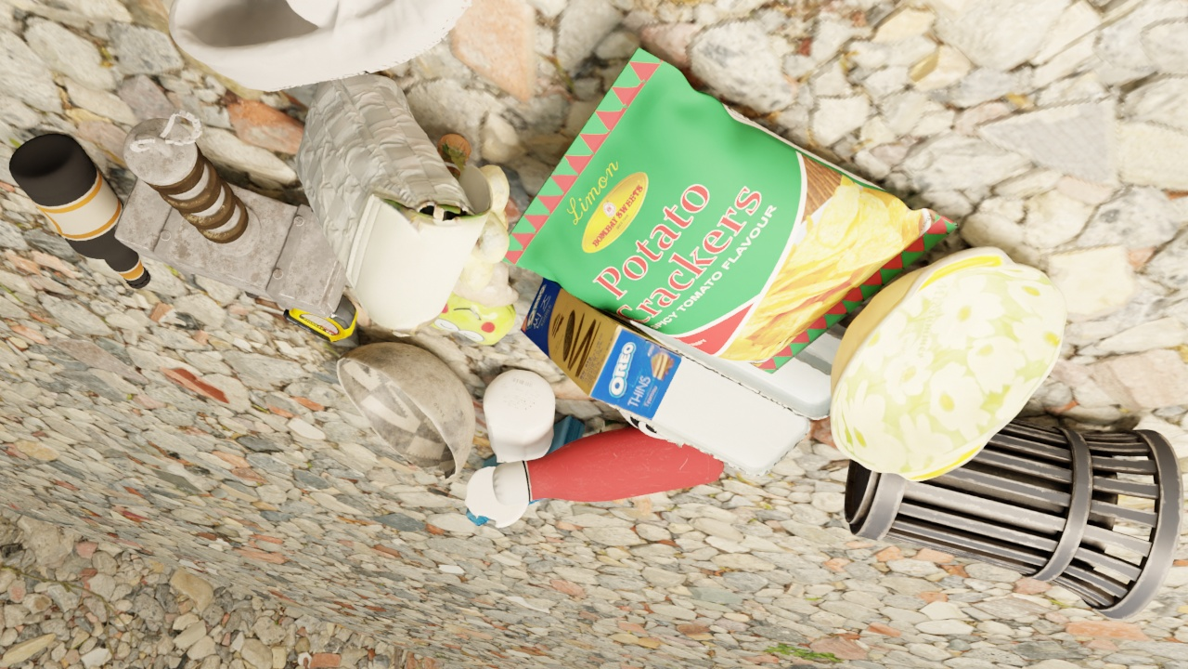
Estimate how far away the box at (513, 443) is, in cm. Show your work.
Endpoints: (526, 370), (498, 527)
Physical size ≈ 17.2 cm
Size in pixels = sqrt((526 - 498)^2 + (527 - 370)^2) = 159 px
Focal length ≈ 850 px
Depth = focal length * physical size / size in pixels = 850 * 17.2 / 159 = 91.9 cm
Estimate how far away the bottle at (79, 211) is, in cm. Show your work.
Endpoints: (29, 139), (148, 282)
Physical size ≈ 17.5 cm
Size in pixels = sqrt((148 - 29)^2 + (282 - 139)^2) = 186 px
Depth = focal length * physical size / size in pixels = 850 * 17.5 / 186 = 80.0 cm
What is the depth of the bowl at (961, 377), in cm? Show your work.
Endpoints: (833, 358), (1058, 358)
Physical size ≈ 16.9 cm
Size in pixels = 1058 - 833 = 225 px
Depth = focal length * physical size / size in pixels = 850 * 16.9 / 225 = 63.8 cm
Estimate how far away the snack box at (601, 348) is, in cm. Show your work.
Endpoints: (527, 313), (664, 394)
Physical size ≈ 12.6 cm
Size in pixels = sqrt((664 - 527)^2 + (394 - 313)^2) = 159 px
Depth = focal length * physical size / size in pixels = 850 * 12.6 / 159 = 67.4 cm
